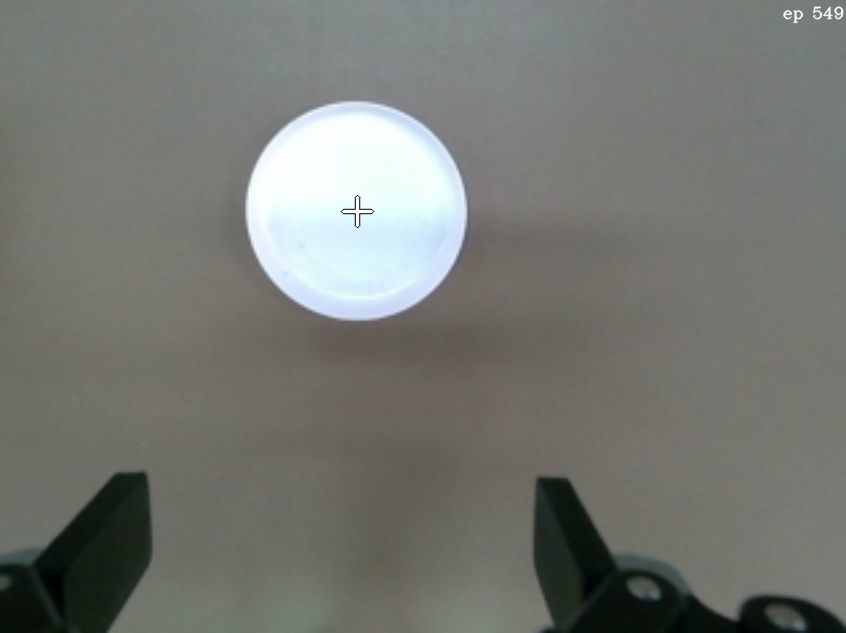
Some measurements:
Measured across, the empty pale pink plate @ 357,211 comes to 184 millimetres.
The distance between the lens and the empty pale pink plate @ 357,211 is 568 millimetres.
